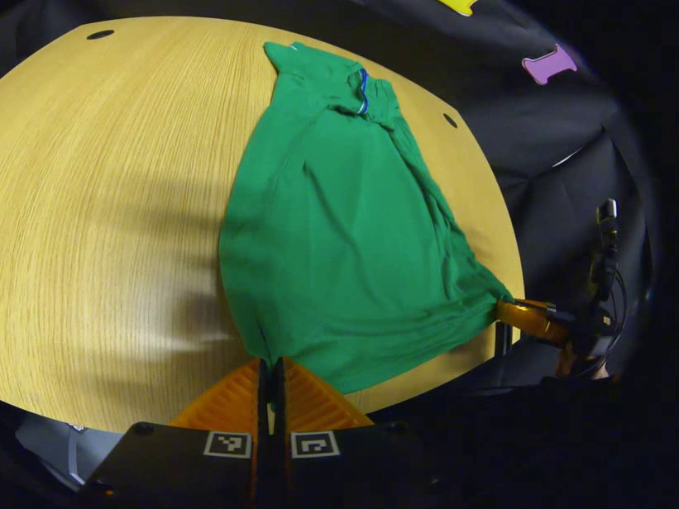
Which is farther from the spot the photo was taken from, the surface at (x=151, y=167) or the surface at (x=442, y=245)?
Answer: surface at (x=442, y=245)
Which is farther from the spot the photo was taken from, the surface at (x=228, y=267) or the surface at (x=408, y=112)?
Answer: surface at (x=408, y=112)
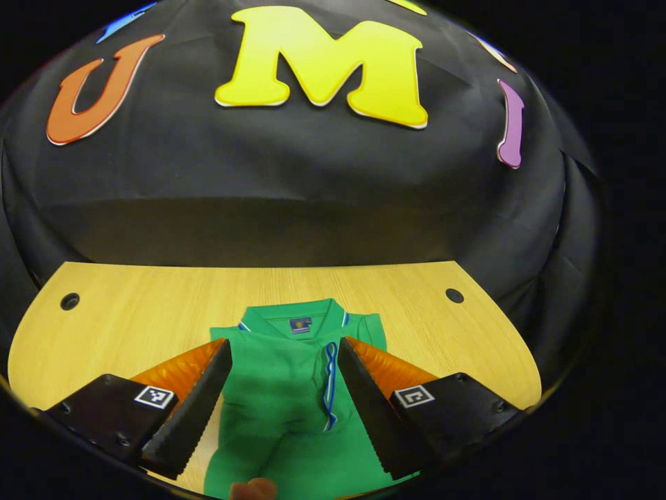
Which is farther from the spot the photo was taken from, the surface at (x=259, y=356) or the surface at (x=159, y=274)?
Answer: surface at (x=159, y=274)
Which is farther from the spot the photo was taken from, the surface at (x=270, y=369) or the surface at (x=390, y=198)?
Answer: surface at (x=390, y=198)
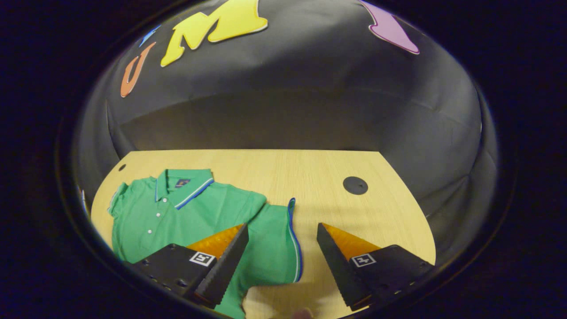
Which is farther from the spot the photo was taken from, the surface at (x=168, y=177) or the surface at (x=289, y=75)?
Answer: surface at (x=168, y=177)
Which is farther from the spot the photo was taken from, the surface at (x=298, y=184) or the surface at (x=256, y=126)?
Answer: surface at (x=256, y=126)
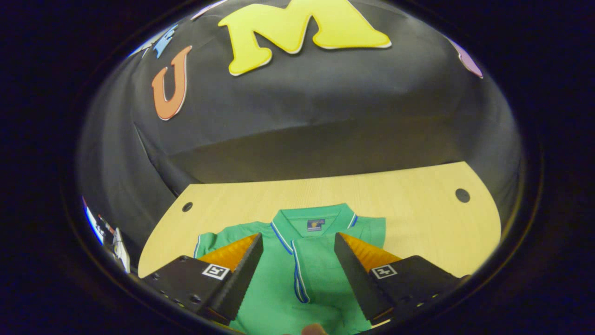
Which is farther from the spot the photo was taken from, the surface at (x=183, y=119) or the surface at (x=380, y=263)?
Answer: surface at (x=183, y=119)
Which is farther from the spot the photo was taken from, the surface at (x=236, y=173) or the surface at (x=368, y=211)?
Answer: surface at (x=236, y=173)
